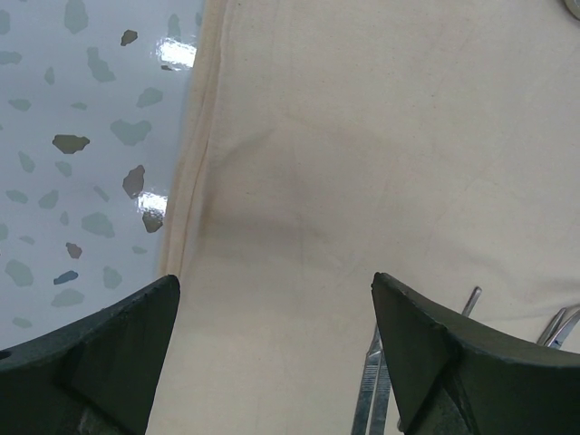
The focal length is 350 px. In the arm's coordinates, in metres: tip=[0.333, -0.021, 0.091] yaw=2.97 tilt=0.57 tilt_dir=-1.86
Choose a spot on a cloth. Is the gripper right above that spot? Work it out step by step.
Cloth: at (393, 136)
Going straight down, the gripper lands at: (272, 226)
Offset right in the picture ≈ 0.074 m
Offset up in the picture ≈ 0.055 m
Picture right, in the arm's axes = (cos(yaw), sin(yaw)) = (cos(2.97), sin(2.97)) = (-0.985, 0.171)
Picture up, in the arm's axes = (-sin(yaw), cos(yaw)) = (-0.171, -0.985)
Move = offset right × picture right + offset up × picture up = 0.074 × (-0.985, 0.171) + 0.055 × (-0.171, -0.985) = (-0.082, -0.042) m
New position = tip + move = (0.333, -0.021) + (-0.082, -0.042) = (0.251, -0.063) m
Length of the move = √((-0.082)² + (-0.042)²) = 0.092 m
Lined up (within 0.02 m)? 0.092 ≥ 0.02, so no
